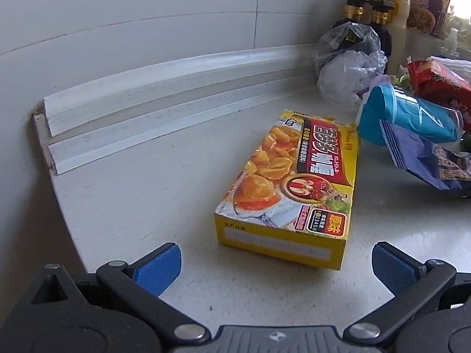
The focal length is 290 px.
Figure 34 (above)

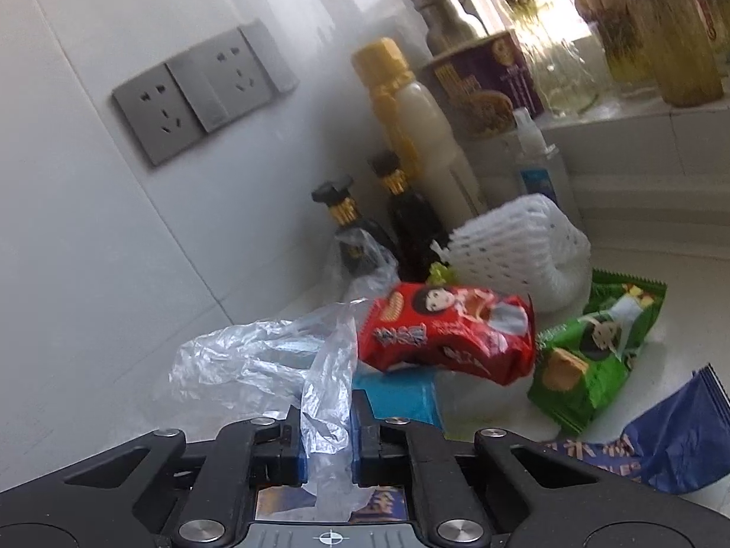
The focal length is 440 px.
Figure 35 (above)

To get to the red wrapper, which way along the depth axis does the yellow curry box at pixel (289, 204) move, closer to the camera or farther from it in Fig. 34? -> farther
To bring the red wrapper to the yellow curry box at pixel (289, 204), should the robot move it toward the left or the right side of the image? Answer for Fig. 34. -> left
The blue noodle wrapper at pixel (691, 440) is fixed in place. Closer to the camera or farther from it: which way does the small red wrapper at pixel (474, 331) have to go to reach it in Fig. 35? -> closer
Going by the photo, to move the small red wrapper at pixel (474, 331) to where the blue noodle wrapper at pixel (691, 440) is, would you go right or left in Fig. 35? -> right
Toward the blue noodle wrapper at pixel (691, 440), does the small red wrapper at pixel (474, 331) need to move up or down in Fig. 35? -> down
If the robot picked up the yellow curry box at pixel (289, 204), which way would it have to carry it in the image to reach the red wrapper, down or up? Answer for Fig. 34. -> up
